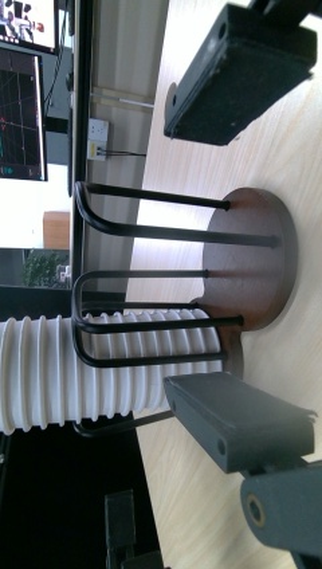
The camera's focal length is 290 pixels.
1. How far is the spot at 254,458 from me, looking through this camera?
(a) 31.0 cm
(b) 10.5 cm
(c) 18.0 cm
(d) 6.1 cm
d
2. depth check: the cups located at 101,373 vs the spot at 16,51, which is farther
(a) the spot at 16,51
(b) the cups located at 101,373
a
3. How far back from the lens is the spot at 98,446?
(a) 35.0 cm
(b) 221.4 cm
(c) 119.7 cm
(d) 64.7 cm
c
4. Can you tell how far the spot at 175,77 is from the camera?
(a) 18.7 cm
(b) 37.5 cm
b
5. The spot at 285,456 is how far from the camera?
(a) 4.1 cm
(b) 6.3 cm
b
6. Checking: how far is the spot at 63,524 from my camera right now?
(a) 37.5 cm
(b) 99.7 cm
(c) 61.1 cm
b
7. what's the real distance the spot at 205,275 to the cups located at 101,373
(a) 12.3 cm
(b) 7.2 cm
a
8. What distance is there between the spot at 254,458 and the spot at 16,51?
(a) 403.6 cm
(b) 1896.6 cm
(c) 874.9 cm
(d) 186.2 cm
d
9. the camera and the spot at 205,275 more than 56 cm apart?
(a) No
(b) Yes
a
